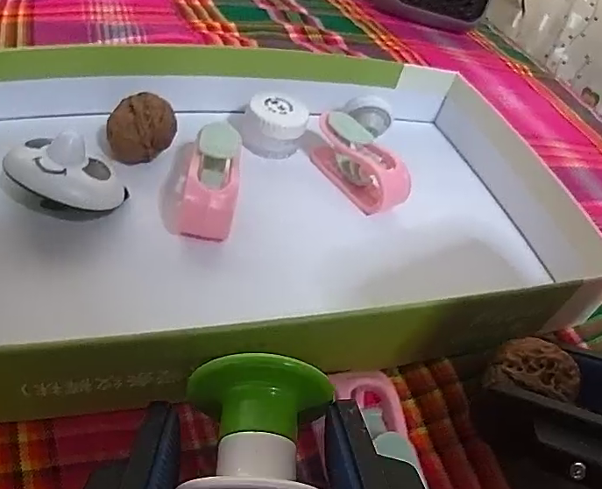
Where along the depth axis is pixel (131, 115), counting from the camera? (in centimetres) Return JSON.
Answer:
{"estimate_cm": 19.5}
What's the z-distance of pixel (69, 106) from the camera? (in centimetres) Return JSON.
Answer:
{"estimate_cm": 21.3}
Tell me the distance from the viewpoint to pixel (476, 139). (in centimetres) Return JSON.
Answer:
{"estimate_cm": 27.1}
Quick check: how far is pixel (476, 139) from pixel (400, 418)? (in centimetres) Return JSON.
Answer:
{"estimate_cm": 18.1}
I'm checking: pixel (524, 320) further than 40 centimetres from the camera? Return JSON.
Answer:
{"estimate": false}
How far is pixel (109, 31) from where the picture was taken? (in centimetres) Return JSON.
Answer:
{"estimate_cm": 27.8}
